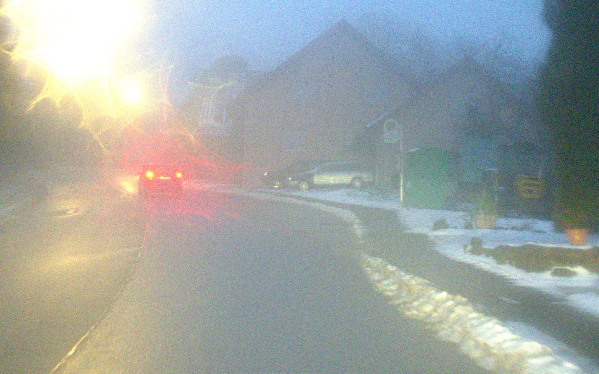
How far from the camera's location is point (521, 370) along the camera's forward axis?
7.81m

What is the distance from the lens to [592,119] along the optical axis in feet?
72.4

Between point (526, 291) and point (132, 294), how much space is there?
4923mm

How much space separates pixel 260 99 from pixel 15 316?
48.8 meters

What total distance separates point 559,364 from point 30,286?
7.84 metres

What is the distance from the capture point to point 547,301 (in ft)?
40.3

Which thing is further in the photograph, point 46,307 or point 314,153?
point 314,153

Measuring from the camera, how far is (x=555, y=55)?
23.1m

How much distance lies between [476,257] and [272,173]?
4001 cm

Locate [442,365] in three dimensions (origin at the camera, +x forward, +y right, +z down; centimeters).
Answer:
(847, 115, 143)

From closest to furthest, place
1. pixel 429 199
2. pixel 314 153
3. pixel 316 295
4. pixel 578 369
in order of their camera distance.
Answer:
pixel 578 369 → pixel 316 295 → pixel 429 199 → pixel 314 153

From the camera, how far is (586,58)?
22.0m

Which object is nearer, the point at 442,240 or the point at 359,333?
the point at 359,333

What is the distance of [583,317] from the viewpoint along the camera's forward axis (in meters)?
11.2

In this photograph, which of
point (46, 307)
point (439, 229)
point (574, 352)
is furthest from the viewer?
point (439, 229)

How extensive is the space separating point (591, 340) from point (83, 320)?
16.1ft

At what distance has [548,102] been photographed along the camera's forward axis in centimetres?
2290

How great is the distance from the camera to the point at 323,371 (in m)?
8.23

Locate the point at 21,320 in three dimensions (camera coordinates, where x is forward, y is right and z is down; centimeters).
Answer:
(1068, -276, 137)

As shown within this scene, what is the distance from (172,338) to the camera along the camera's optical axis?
31.6 feet

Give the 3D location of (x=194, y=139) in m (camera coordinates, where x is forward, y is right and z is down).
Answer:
(71.33, -6.85, -2.91)

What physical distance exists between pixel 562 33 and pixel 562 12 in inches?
20.4
